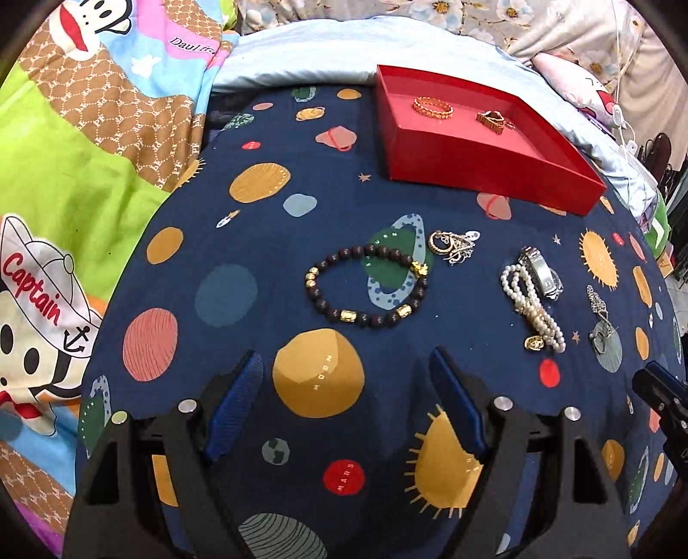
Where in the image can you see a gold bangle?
[432,105]

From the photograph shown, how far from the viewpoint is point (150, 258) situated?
6.30 inches

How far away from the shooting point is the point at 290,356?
0.130m

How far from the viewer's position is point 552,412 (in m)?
0.110

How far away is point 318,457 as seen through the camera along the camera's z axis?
0.342 feet

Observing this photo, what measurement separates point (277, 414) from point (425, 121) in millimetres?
331

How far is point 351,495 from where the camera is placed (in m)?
0.094

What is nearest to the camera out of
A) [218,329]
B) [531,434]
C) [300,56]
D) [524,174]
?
[531,434]

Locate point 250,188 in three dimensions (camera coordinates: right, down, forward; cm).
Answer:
(-7.6, -7.4, 19.8)

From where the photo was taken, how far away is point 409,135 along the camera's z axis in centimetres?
16.3

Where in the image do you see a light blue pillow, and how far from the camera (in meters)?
(301, 56), 0.335 meters

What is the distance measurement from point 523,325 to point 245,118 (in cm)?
37.0

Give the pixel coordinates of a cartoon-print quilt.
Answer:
(86, 150)

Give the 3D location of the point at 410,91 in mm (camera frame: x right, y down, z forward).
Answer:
(98, -280, 312)

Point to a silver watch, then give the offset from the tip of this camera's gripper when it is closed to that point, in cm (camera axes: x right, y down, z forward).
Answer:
(542,273), offset (13.6, -3.9, 1.3)

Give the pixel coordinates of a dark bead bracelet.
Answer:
[365, 286]

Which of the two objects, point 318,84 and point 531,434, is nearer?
point 531,434

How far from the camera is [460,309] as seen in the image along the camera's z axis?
14.7 cm

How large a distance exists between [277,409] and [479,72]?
2.243 ft

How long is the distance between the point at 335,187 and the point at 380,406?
15.8cm

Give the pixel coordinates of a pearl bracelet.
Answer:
(532, 307)

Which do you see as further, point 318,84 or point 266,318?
point 318,84

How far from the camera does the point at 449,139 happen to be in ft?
0.528
